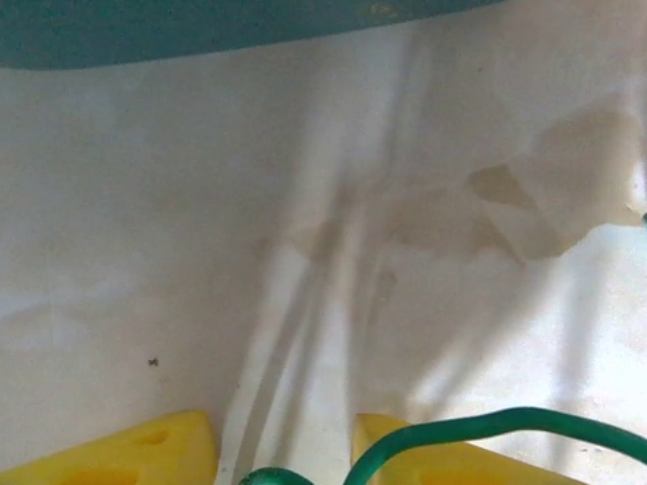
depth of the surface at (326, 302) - 10 centimetres.
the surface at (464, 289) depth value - 10 centimetres.
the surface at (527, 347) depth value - 11 centimetres.
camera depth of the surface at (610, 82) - 11 centimetres.
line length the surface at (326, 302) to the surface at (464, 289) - 3 centimetres.
